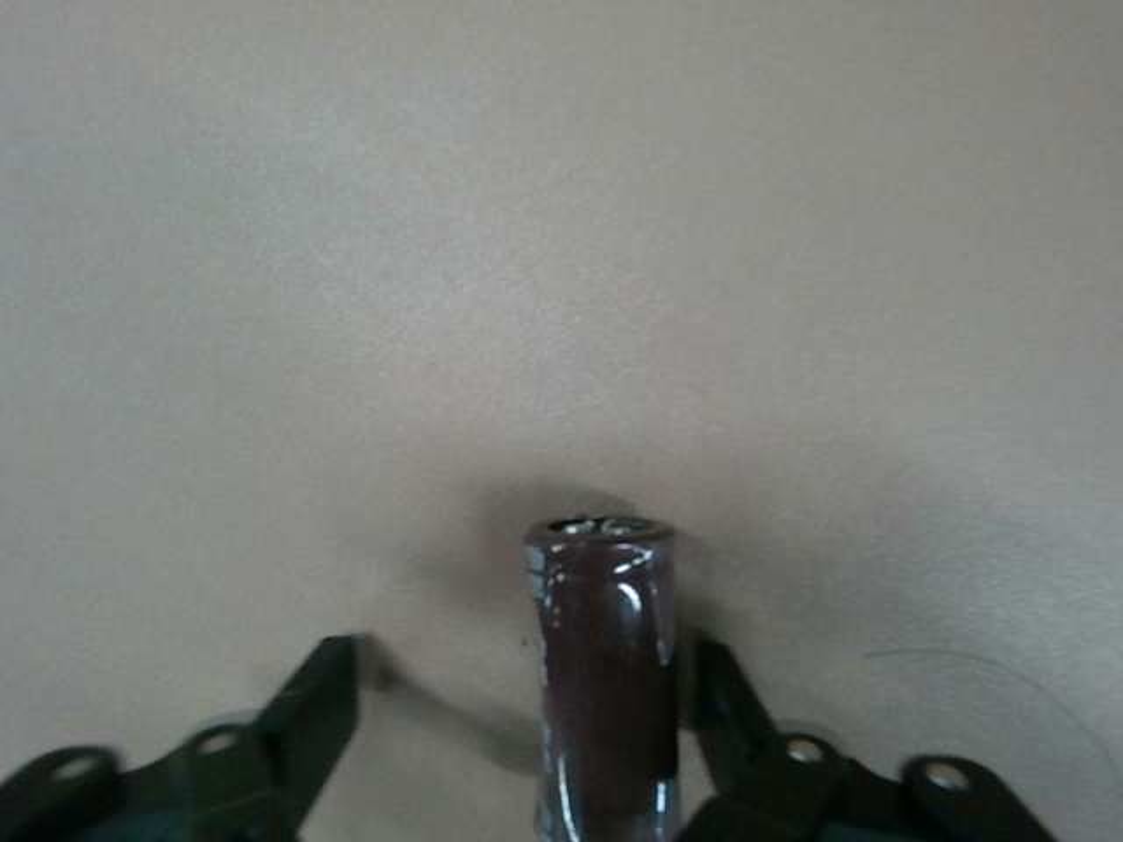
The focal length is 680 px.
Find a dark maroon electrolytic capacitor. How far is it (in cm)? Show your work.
Pixel: (606, 686)
Opposite edges: (541, 682), (677, 677)
Size in the image = sqrt((677 - 541)**2 + (682 - 677)**2) = 136 px
Actual size ~ 2.6 cm
Depth = focal length * actual size / size in the image = 680 * 2.6 / 136 = 13.0 cm
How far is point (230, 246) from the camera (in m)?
0.16
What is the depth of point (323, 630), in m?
0.16
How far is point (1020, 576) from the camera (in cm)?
14.2
